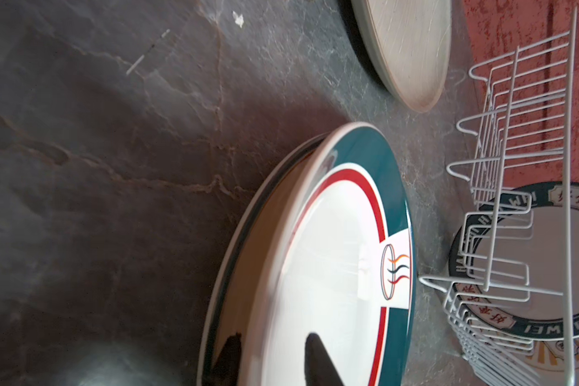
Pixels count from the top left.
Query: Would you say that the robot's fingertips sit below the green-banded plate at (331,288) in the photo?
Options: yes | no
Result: yes
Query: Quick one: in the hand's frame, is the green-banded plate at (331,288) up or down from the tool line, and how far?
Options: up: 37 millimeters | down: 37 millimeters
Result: down: 37 millimeters
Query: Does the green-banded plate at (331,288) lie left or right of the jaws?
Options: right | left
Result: right
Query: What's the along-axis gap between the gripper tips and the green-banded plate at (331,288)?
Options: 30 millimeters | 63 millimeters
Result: 63 millimeters
